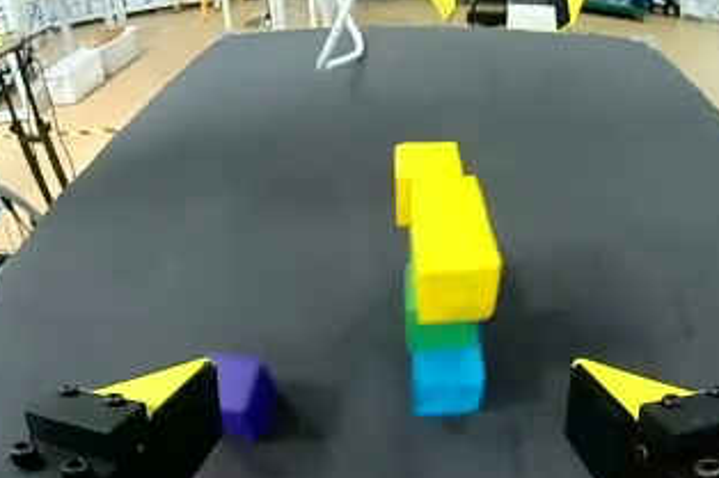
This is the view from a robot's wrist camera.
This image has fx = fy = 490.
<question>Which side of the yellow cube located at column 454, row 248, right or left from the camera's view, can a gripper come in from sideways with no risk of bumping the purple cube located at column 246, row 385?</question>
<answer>right</answer>
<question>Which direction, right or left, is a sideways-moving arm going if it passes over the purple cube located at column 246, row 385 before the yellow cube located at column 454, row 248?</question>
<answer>right</answer>
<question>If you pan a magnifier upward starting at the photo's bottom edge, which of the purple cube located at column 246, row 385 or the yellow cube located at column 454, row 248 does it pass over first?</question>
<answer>the purple cube</answer>
